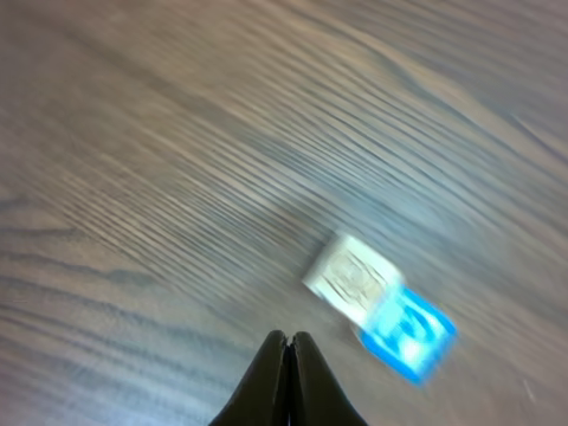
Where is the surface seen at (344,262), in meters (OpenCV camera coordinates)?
(0.025, 0.020, 0.160)

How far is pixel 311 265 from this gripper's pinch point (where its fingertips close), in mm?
97

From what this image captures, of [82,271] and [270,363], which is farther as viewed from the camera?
[82,271]

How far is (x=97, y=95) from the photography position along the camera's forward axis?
202 mm

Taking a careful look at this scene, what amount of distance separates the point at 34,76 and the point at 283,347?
20.8cm

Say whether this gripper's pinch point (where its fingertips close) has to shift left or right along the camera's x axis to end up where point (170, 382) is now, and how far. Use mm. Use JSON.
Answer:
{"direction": "left", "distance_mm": 56}

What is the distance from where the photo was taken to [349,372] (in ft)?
0.609

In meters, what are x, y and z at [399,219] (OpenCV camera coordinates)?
(0.057, 0.003, 0.190)

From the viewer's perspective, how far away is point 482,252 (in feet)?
0.614

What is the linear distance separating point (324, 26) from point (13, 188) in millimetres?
184

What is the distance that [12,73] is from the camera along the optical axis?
0.674 ft

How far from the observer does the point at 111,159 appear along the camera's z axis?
0.654 feet

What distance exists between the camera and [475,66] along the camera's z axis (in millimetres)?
194

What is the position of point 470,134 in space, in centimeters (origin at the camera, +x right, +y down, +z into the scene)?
(9.4, -4.0, 19.2)

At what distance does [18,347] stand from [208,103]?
15.7 centimetres

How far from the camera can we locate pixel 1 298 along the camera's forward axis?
19.6 centimetres

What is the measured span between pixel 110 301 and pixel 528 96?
0.773ft

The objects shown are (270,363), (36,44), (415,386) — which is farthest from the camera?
(36,44)

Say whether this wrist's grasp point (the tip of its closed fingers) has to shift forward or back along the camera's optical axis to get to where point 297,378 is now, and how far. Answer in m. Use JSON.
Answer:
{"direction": "back", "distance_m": 0.025}

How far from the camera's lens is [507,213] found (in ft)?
0.617

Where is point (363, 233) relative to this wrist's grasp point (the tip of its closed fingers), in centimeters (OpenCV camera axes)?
(3.9, -2.4, 9.5)

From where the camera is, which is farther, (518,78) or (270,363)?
(518,78)

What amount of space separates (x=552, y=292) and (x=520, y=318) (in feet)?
0.066

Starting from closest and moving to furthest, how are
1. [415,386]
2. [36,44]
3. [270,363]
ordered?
[270,363] < [415,386] < [36,44]

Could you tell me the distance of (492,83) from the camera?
193mm

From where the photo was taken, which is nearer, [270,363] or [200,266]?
[270,363]

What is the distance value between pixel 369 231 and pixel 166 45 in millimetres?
144
